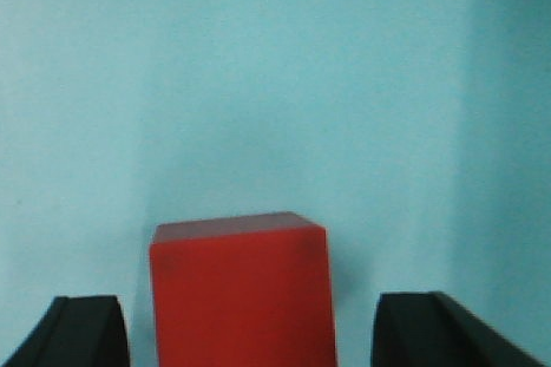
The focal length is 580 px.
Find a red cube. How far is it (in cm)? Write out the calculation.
Position in the image: (241, 282)
Endpoints: (155, 325), (332, 310)
Apparent span = sqrt((332 - 155)^2 + (325 - 310)^2) = 178 px
Physical span ≈ 3.5 cm
Depth = focal length * physical span / apparent span = 580 * 3.5 / 178 = 11.4 cm
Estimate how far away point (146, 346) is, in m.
0.150
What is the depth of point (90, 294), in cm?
14.9
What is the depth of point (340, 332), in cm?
15.4
